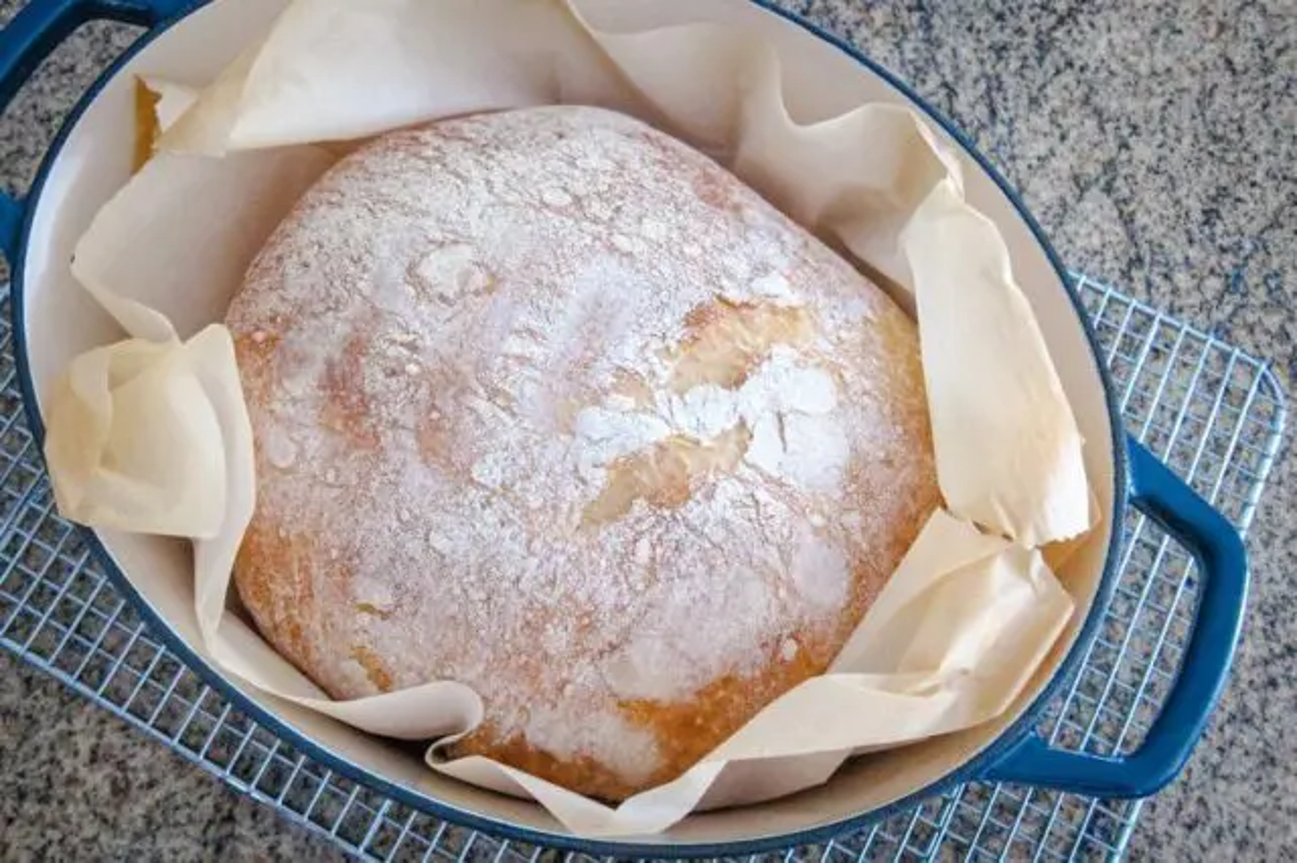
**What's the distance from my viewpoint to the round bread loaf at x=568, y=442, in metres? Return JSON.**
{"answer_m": 0.594}

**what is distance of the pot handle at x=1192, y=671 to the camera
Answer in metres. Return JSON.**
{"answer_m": 0.578}

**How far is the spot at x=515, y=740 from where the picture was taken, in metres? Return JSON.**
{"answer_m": 0.591}

